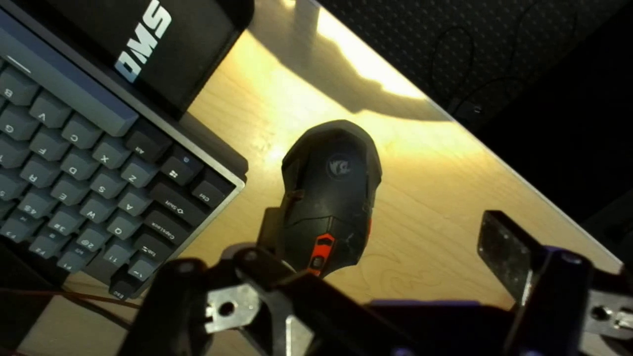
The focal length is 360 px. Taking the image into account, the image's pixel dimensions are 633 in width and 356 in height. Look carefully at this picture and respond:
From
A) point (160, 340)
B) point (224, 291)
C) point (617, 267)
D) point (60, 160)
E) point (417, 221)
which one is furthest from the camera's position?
point (617, 267)

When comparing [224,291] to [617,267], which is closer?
[224,291]

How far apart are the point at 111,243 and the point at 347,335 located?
0.730 feet

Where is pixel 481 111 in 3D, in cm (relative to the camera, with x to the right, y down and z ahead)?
(46.9, -19.4, 102.7)

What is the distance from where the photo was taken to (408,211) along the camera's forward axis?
0.28 m

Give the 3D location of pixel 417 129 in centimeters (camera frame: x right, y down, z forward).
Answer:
(7.0, -3.5, 25.1)

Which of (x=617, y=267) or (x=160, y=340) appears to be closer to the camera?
(x=160, y=340)

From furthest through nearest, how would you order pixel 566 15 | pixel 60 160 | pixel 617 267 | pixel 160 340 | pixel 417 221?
pixel 566 15 → pixel 617 267 → pixel 417 221 → pixel 60 160 → pixel 160 340

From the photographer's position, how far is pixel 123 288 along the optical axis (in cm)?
25.6

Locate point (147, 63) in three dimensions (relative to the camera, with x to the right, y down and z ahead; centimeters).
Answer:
(-10.3, -7.1, 22.2)

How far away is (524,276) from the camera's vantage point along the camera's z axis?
0.13 metres

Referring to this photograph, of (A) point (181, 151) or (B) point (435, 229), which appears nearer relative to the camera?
(A) point (181, 151)

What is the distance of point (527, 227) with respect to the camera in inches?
11.57

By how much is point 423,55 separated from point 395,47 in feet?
0.26

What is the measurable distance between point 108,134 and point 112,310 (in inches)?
7.22

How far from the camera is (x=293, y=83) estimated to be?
0.23m

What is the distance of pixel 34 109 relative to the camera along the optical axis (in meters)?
0.20

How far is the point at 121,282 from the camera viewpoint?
9.98 inches

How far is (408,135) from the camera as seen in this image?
0.831 feet

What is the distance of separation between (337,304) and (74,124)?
19.6cm

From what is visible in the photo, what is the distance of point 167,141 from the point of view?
0.22 meters

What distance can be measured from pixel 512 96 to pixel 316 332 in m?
1.10

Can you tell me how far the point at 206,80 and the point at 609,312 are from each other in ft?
0.74
